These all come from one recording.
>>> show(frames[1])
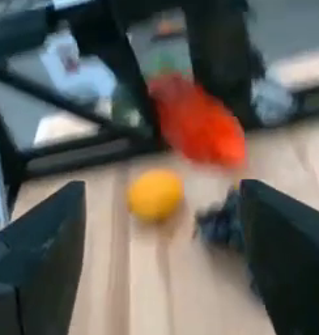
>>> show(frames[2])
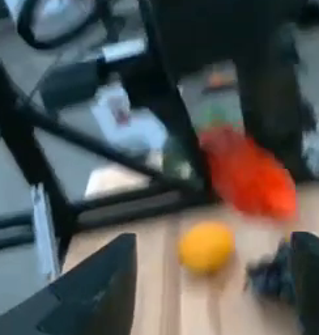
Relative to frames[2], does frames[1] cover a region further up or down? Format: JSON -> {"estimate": "down"}
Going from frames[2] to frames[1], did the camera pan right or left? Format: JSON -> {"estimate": "right"}
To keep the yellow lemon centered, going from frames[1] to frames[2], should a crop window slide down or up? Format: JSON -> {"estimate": "down"}
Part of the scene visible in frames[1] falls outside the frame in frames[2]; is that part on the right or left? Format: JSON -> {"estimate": "right"}
